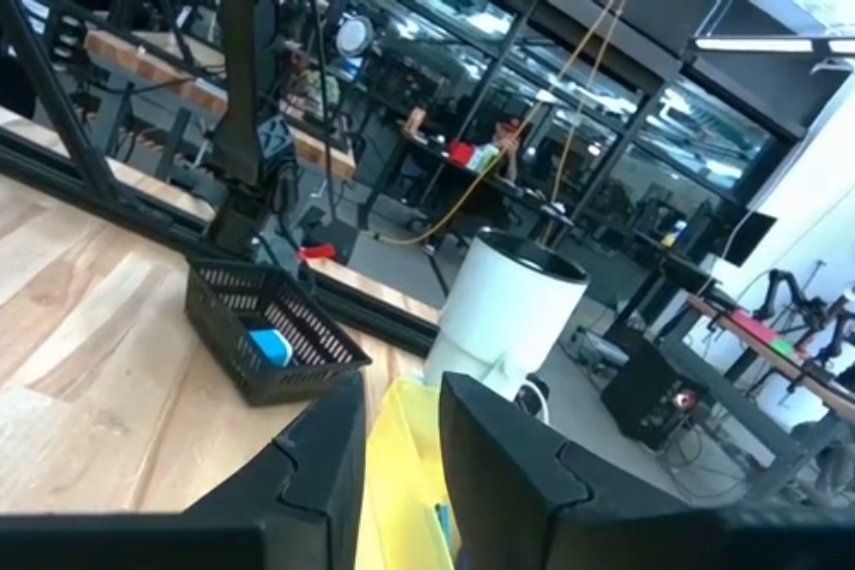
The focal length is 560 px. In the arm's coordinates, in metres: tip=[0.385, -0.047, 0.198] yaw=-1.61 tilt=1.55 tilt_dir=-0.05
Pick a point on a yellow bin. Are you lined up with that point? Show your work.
Yellow bin: at (406, 486)
Where the gripper would land if lowered straight down: below the image
Error right in the image ≈ 0.099 m
Error up in the image ≈ 0.204 m
Image right, in the arm's axes = (cos(yaw), sin(yaw)) = (cos(-1.61), sin(-1.61)) = (-0.039, -0.999)
Image up, in the arm's axes = (-sin(yaw), cos(yaw)) = (0.999, -0.039)
Move = error right * image right + error up * image up = 0.099 * (-0.039, -0.999) + 0.204 * (0.999, -0.039) = (0.200, -0.107) m
Target = tip + move = (0.385, -0.047) + (0.200, -0.107) = (0.585, -0.154) m
Distance to move = sqrt(0.200^2 + (-0.107)^2) = 0.227 m
Lined up (within 0.02 m)? 0.227 >= 0.02, so no
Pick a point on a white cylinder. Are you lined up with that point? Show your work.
White cylinder: at (521, 285)
Where the gripper would land if lowered straight down: below the image
Error right in the image ≈ 0.147 m
Error up in the image ≈ 0.332 m
Image right, in the arm's axes = (cos(yaw), sin(yaw)) = (cos(-1.61), sin(-1.61)) = (-0.039, -0.999)
Image up, in the arm's axes = (-sin(yaw), cos(yaw)) = (0.999, -0.039)
Move = error right * image right + error up * image up = 0.147 * (-0.039, -0.999) + 0.332 * (0.999, -0.039) = (0.326, -0.160) m
Target = tip + move = (0.385, -0.047) + (0.326, -0.160) = (0.711, -0.207) m
Distance to move = sqrt(0.326^2 + (-0.160)^2) = 0.363 m
Lined up (within 0.02 m)? 0.363 >= 0.02, so no
